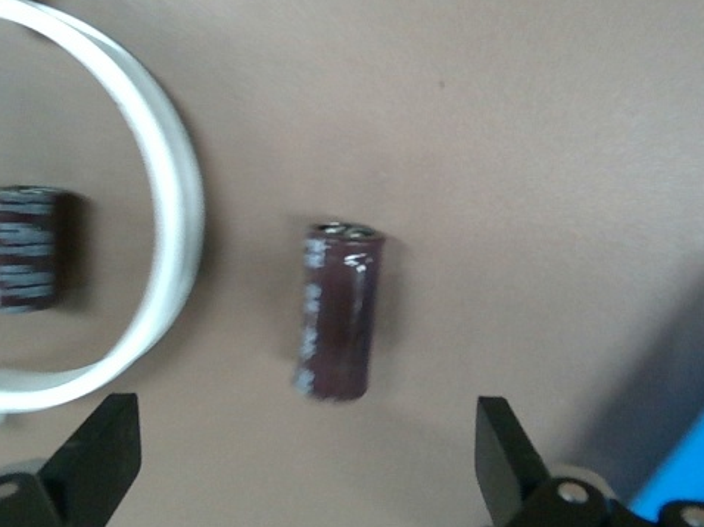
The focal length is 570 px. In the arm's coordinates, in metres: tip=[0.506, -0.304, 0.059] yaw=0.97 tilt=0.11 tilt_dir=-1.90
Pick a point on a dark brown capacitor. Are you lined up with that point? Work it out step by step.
Dark brown capacitor: at (342, 309)
Going straight down, the gripper lands at: (327, 370)
Error right in the image ≈ 0.006 m
Error up in the image ≈ 0.023 m
Image right, in the arm's axes = (cos(yaw), sin(yaw)) = (cos(0.97), sin(0.97)) = (0.565, 0.825)
Image up, in the arm's axes = (-sin(yaw), cos(yaw)) = (-0.825, 0.565)
Move = error right · image right + error up · image up = 0.006 · (0.565, 0.825) + 0.023 · (-0.825, 0.565) = (-0.016, 0.018) m
Goal = tip + move = (0.506, -0.304) + (-0.016, 0.018) = (0.490, -0.286) m
Distance to move = √((-0.016)² + 0.018²) = 0.024 m
Lined up (within 0.02 m)? 0.024 ≥ 0.02, so no
